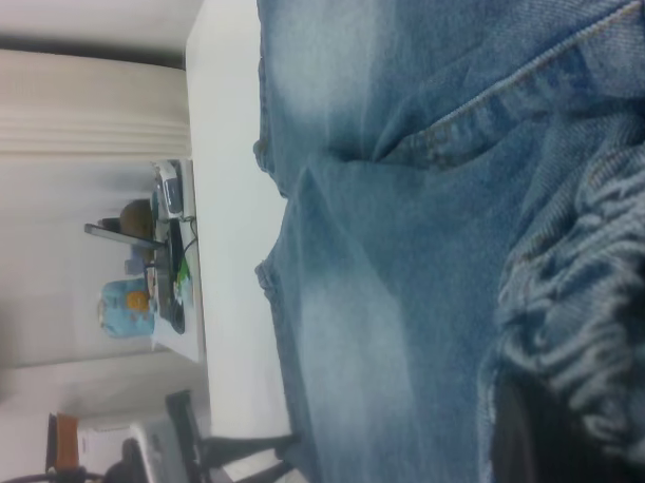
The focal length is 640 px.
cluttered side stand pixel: (156, 273)
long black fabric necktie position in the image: long black fabric necktie not found
